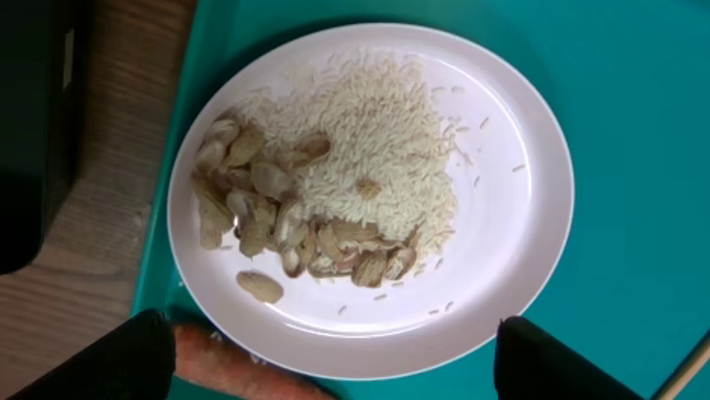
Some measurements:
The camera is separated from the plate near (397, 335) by 27.2 cm.
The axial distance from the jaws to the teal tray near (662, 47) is 15.2 cm.
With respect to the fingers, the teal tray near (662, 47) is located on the right.
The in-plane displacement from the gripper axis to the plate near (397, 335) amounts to 3.4 cm to the right and 13.4 cm down.
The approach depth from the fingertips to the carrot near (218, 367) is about 11.3 cm.
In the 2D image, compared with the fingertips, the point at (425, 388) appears lower.
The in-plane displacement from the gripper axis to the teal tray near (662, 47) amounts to 14.9 cm to the right and 2.1 cm up.
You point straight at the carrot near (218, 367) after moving 6.1 cm to the left and 13.8 cm down.
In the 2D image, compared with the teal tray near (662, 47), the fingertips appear lower.
